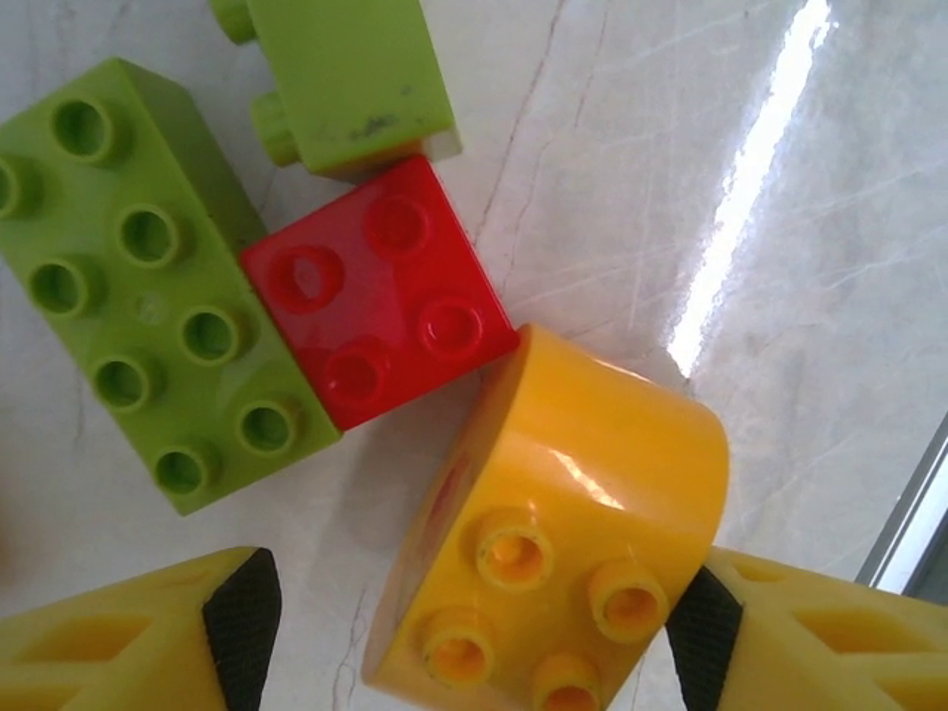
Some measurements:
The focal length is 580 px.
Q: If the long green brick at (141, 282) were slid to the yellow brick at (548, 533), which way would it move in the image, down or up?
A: Down
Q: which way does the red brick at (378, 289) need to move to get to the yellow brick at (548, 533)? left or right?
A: Right
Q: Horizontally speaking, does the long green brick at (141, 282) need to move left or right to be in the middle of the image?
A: Right
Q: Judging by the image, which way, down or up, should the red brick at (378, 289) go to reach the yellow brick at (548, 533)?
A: Down
